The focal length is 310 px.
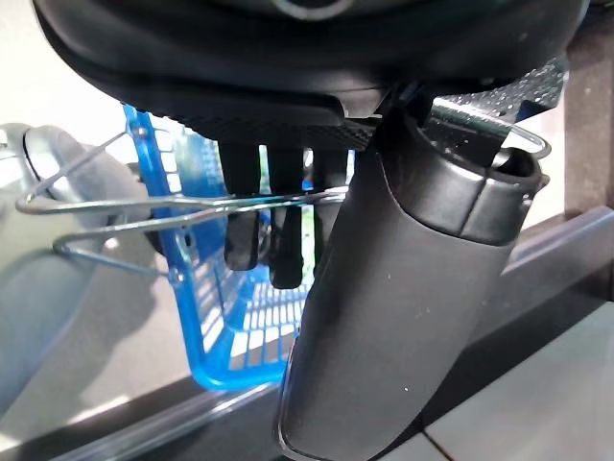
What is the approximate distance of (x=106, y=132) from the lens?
52.0 cm

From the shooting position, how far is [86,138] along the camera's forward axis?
51.1 cm

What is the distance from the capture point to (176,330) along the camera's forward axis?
59.6 cm

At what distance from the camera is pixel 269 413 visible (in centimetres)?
54.8

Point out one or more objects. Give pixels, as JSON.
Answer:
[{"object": "blue basket", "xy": [197, 318]}, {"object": "thin wire handles", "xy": [191, 203]}]
